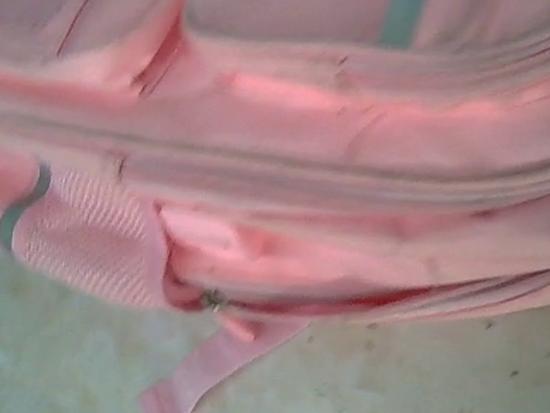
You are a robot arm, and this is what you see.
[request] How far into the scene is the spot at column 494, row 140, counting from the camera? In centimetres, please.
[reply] 16.0
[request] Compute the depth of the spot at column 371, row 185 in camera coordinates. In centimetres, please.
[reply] 17.3
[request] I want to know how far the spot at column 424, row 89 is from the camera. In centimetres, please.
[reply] 16.0
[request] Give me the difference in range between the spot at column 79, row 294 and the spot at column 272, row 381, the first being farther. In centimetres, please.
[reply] 9.0
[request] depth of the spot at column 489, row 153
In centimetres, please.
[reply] 16.0
